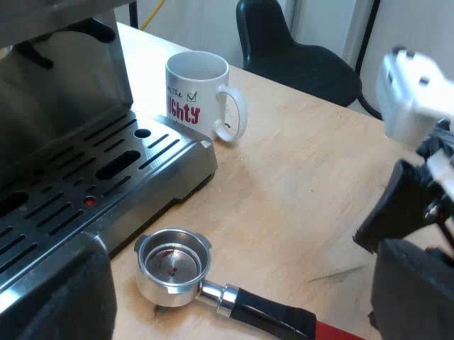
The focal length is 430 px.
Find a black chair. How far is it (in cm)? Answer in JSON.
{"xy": [298, 49], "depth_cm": 123.8}
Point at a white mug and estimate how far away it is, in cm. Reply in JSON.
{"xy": [197, 95], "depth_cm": 52.6}
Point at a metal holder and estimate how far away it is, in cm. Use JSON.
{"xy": [173, 265], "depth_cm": 36.7}
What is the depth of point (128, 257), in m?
0.425
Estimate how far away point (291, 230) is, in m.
0.472
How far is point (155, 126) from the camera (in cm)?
49.9
